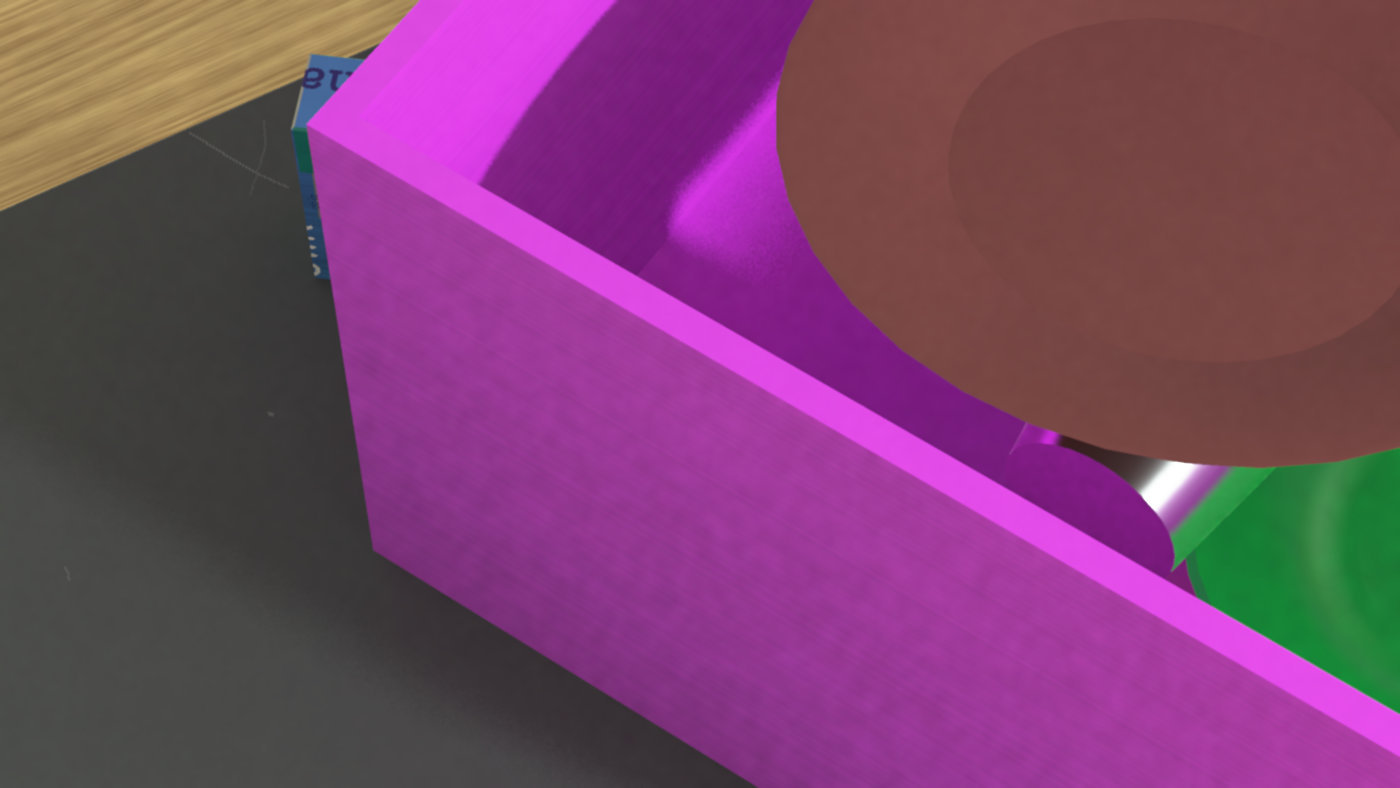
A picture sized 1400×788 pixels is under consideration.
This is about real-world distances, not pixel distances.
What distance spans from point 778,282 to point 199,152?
195mm

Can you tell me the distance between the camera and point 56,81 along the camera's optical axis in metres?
2.163

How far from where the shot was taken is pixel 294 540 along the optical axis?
3.920ft

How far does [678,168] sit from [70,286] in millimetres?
198

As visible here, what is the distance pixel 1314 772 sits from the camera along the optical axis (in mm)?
938

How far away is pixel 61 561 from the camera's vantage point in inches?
46.91

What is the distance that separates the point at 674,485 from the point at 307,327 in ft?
0.782

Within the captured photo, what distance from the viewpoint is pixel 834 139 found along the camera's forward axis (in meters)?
1.047

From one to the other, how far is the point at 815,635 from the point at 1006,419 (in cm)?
18.4

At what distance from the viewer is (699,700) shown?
1.128 m

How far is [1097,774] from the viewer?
1.009 m

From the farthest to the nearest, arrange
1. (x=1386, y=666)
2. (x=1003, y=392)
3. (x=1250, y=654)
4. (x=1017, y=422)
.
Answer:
(x=1017, y=422), (x=1386, y=666), (x=1003, y=392), (x=1250, y=654)

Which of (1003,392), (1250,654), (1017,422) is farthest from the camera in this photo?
(1017,422)

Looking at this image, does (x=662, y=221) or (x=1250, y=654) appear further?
(x=662, y=221)

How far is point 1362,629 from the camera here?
1127 mm

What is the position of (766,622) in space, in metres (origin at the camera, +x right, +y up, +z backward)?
(0.018, -0.062, -1.062)

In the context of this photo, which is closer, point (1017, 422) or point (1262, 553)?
point (1262, 553)

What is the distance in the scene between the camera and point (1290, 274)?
104.0 centimetres

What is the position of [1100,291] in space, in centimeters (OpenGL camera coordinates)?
(10.5, 2.7, -103.2)

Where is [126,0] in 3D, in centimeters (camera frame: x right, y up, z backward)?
(-32.1, 22.0, -219.3)

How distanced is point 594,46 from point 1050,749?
0.249 metres

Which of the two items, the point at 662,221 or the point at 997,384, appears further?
the point at 662,221

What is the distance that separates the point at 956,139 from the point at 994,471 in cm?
16.7
